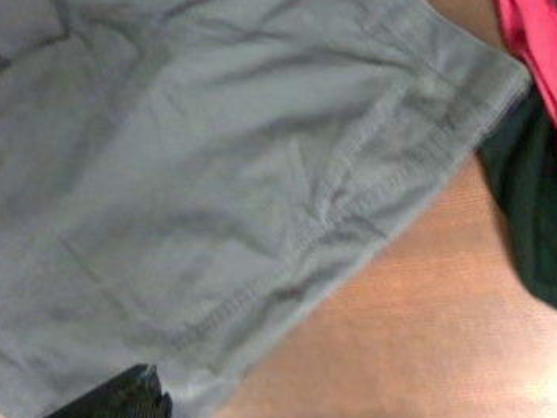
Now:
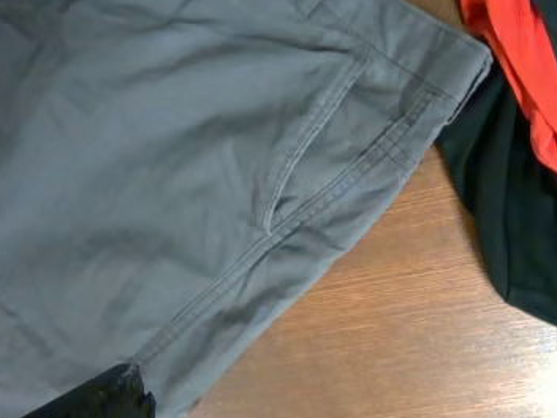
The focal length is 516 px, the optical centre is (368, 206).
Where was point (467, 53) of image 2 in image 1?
[506, 70]
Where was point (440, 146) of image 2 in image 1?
[480, 153]
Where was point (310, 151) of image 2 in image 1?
[366, 150]
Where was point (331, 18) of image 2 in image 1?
[390, 36]
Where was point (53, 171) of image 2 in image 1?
[142, 158]
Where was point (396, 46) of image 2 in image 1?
[445, 63]
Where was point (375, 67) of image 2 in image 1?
[426, 80]
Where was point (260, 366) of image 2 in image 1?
[307, 341]
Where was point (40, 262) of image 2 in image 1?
[124, 235]
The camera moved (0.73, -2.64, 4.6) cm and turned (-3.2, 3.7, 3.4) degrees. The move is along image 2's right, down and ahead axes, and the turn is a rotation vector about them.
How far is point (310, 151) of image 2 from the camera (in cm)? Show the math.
Same point in image 1: (366, 150)
Lens distortion: small
With the camera's turn undone = (366, 150) rotated by (3.2, -3.7, -3.4) degrees = (328, 122)
Parallax in y = 122 - 151 = -29 px
Pixels from centre = 122 - 206 = -84 px
Depth = (focal length * move down - pixels from centre * move ahead) / parallax = (516 * (-2.64) - (-84) * 4.6) / (-29) = (-1362.24 - (-386.4)) / (-29) = -975.84 / (-29) = 33.6 cm
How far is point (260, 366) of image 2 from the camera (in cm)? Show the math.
Same point in image 1: (307, 341)
Lens distortion: small
With the camera's turn undone = (307, 341) rotated by (3.2, -3.7, -3.4) degrees = (281, 316)
Parallax in y = 316 - 366 = -50 px
Pixels from centre = 316 - 206 = 110 px
Depth = (focal length * move down - pixels from centre * move ahead) / parallax = (516 * (-2.64) - 110 * 4.6) / (-50) = (-1362.24 - 506) / (-50) = -1868.24 / (-50) = 37.4 cm
